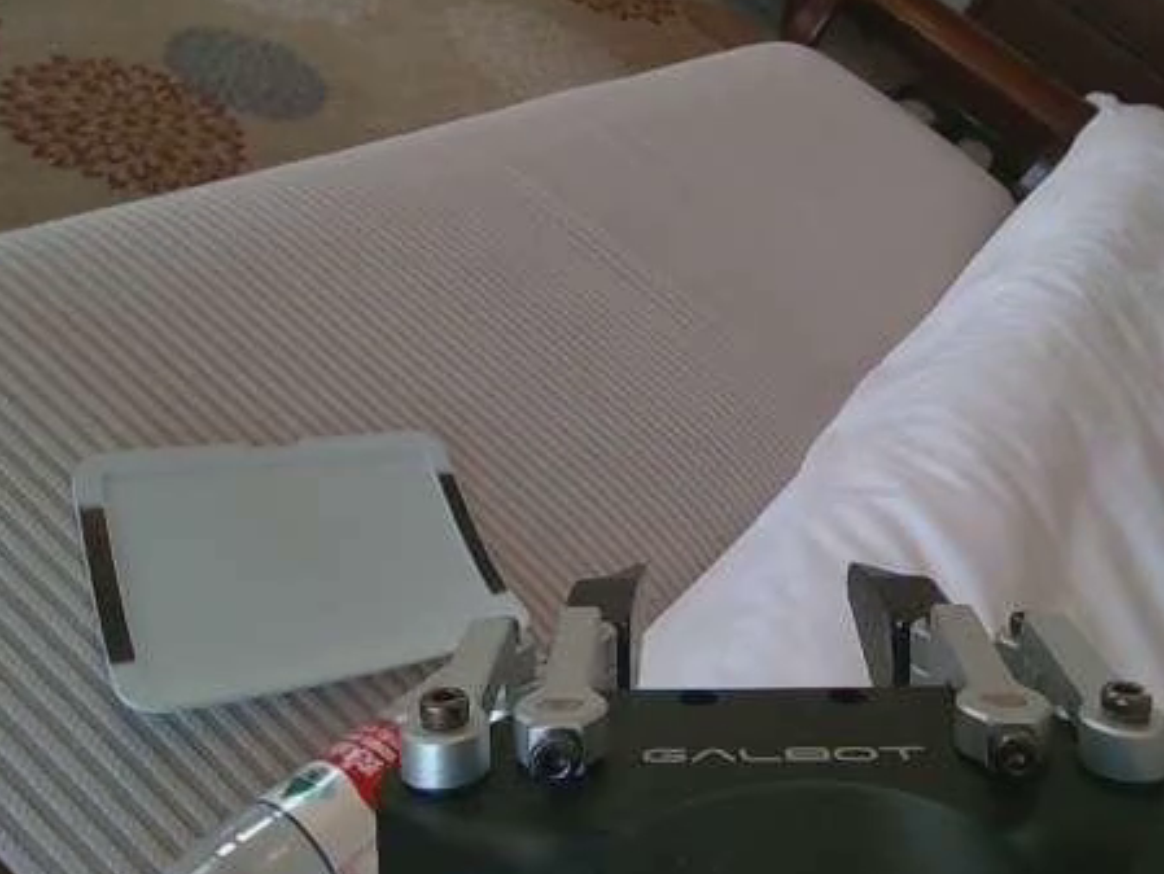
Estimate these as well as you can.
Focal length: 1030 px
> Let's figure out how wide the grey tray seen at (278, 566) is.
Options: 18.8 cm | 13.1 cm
18.8 cm
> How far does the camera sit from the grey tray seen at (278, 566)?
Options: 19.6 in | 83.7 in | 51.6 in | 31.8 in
19.6 in
